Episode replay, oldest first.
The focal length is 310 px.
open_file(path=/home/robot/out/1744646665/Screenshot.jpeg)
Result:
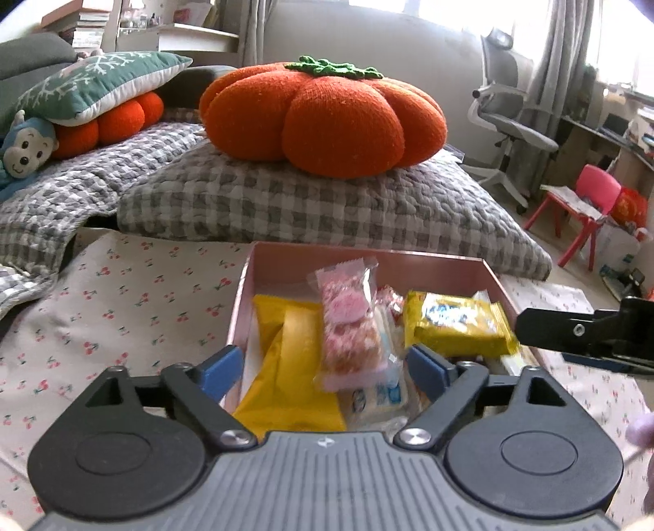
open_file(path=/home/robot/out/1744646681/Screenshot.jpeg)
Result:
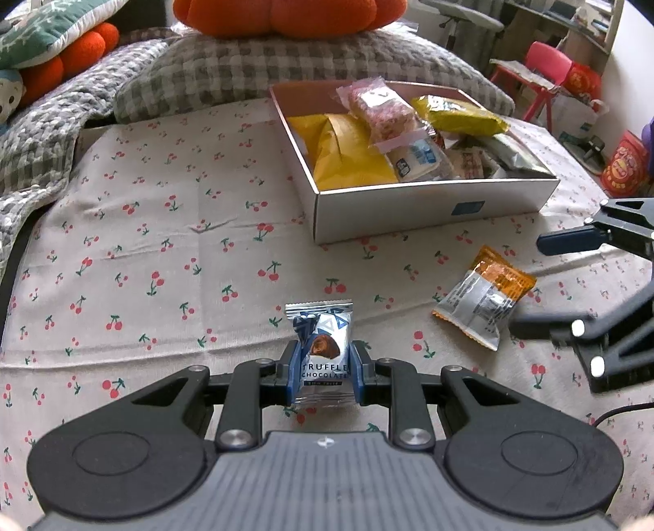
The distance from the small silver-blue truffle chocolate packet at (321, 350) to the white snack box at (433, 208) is 13.3 cm.
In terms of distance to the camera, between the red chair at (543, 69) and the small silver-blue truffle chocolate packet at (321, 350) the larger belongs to the red chair.
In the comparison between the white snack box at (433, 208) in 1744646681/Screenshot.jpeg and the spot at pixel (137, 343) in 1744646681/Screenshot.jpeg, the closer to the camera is the spot at pixel (137, 343) in 1744646681/Screenshot.jpeg.
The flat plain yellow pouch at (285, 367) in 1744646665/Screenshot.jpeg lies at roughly 18.4 cm from the camera.
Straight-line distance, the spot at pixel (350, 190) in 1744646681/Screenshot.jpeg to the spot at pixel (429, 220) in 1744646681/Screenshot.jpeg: 7.9 cm.
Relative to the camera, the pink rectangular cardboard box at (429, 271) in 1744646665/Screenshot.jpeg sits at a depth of 31.1 cm.
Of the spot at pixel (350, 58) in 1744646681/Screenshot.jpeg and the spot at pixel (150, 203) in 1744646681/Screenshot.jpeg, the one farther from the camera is the spot at pixel (350, 58) in 1744646681/Screenshot.jpeg.
